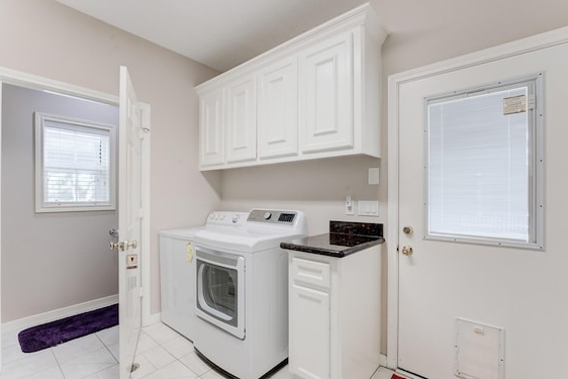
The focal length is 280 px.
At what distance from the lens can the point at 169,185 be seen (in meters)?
2.76

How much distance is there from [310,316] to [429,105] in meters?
1.50

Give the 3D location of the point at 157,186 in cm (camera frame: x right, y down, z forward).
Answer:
(-119, -2, 267)

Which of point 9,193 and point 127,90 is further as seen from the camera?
point 9,193

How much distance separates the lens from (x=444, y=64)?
1687 mm

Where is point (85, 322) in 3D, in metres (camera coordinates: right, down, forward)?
(-1.89, 1.28, 2.69)

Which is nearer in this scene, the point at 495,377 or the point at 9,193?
the point at 495,377

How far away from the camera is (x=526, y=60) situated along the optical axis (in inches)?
56.4

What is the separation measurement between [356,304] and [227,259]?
34.1 inches

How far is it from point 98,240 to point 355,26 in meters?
3.27

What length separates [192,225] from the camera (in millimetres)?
2933

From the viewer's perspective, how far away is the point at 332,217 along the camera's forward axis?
7.17ft

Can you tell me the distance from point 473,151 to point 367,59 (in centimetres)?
85

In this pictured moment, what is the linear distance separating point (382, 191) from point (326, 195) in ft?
1.51

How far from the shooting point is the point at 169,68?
2.78m

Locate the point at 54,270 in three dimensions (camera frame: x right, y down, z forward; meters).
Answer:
(-2.28, 0.81, 2.85)

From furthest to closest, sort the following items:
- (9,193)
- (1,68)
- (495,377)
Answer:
(9,193)
(1,68)
(495,377)

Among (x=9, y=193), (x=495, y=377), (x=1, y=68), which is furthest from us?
(x=9, y=193)

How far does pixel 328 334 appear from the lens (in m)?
1.51

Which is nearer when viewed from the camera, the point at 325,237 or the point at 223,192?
the point at 325,237

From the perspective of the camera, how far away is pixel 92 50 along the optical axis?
7.58 ft

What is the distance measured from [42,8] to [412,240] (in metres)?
3.03

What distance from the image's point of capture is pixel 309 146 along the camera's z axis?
1943 millimetres
